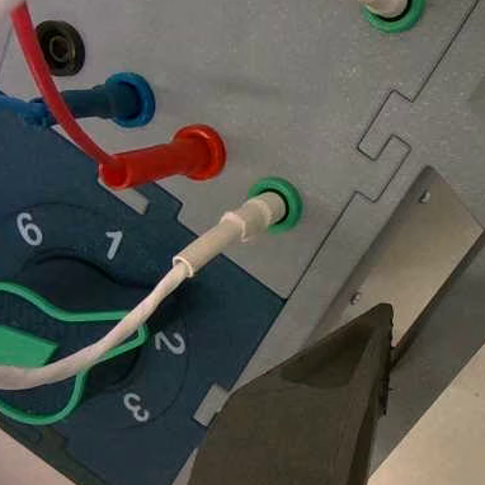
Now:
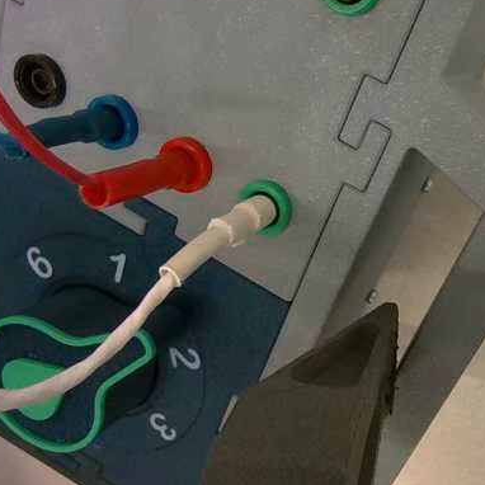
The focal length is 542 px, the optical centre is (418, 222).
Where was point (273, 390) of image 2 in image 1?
on the gripper
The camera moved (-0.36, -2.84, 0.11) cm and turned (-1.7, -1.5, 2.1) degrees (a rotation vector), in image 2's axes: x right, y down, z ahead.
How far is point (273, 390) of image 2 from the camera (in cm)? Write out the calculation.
Same point in image 1: it moves with the camera, so can't triangulate
Estimated depth ≈ 8.3 cm
